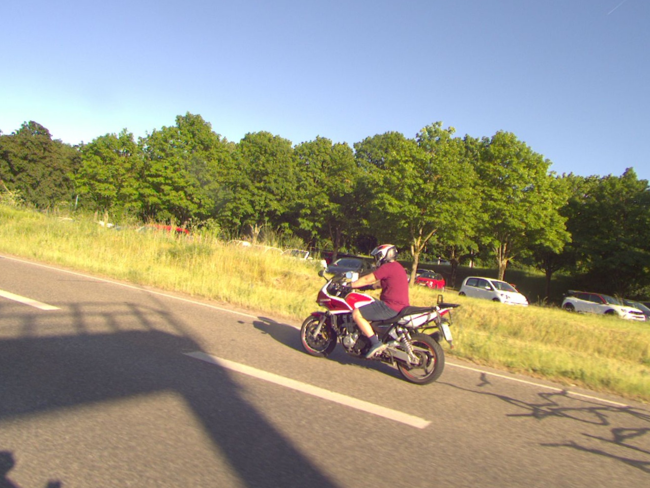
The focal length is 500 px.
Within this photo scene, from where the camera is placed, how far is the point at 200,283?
1266 centimetres

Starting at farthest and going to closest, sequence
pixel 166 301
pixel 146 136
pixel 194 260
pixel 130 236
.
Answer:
1. pixel 146 136
2. pixel 130 236
3. pixel 194 260
4. pixel 166 301

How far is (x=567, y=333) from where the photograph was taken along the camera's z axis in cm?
1200

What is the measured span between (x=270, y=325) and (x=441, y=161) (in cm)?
2612

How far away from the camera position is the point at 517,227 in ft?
115

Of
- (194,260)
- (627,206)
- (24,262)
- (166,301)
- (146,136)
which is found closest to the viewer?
(166,301)

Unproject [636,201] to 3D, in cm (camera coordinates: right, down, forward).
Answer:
(2647, -349, 4310)

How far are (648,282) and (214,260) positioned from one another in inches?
1595

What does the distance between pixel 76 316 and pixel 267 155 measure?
38762mm

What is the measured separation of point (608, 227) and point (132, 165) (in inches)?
1816

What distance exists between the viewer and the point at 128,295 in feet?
35.1

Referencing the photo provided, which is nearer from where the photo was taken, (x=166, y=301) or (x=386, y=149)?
(x=166, y=301)

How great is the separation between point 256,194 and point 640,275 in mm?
32958

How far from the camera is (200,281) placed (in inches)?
497

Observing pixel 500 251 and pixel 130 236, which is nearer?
pixel 130 236

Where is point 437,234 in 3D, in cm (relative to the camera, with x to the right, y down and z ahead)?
(804, -69, 3585)

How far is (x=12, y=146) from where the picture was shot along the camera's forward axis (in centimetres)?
6221

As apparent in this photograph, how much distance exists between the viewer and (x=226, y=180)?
152 feet

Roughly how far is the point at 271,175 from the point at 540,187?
73.5 ft

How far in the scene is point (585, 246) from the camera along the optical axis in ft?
145

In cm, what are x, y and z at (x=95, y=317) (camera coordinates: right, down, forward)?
(-360, 111, 784)

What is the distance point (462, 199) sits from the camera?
32945 mm

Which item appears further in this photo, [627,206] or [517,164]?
[627,206]
